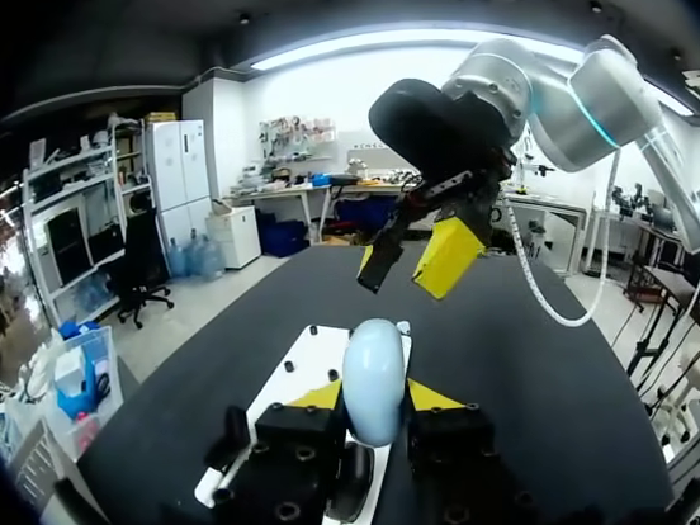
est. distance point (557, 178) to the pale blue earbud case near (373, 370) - 124.3 in
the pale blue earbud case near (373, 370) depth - 3.3 in
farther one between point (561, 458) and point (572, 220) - Point (572, 220)
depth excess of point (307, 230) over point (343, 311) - 105.2 in
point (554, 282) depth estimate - 18.5 in
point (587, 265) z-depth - 79.4 in
